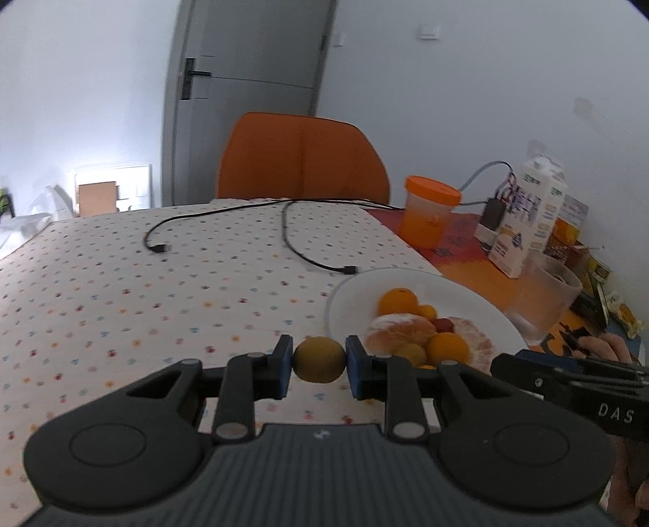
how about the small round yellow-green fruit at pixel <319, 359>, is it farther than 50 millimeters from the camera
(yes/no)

yes

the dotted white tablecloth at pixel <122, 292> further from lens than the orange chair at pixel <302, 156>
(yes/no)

no

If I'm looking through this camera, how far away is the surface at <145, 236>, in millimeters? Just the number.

369

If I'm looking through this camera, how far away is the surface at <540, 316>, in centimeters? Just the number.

29.5

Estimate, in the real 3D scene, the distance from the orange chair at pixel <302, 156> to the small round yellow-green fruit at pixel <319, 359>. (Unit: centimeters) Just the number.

74.1

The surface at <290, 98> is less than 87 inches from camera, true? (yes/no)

yes

